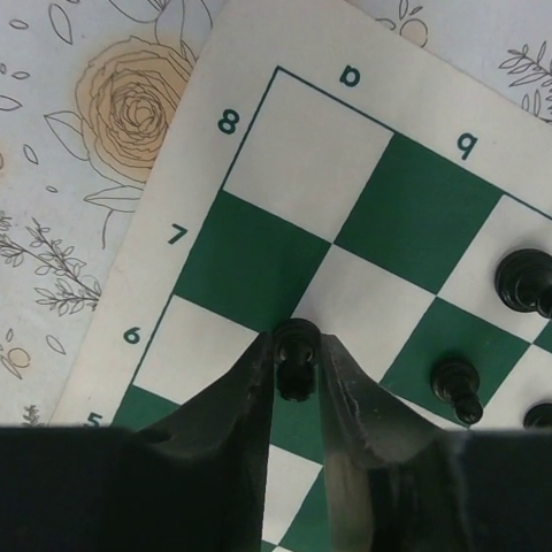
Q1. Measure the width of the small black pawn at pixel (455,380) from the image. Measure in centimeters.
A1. 1.3 centimeters

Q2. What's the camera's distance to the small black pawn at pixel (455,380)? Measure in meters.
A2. 0.159 meters

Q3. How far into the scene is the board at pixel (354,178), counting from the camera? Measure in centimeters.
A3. 14.4 centimeters

